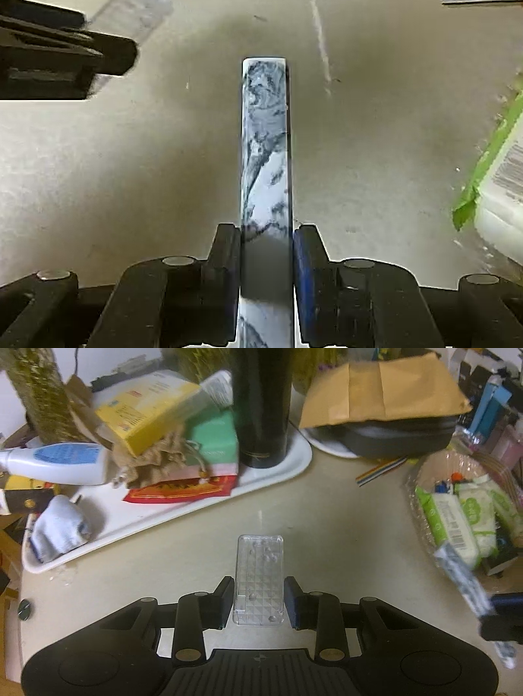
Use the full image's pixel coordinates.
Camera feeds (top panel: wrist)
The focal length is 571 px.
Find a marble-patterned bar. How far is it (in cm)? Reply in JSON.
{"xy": [266, 153], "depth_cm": 16.6}
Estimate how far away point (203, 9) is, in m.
0.360
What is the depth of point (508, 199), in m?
0.216
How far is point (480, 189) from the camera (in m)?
0.223
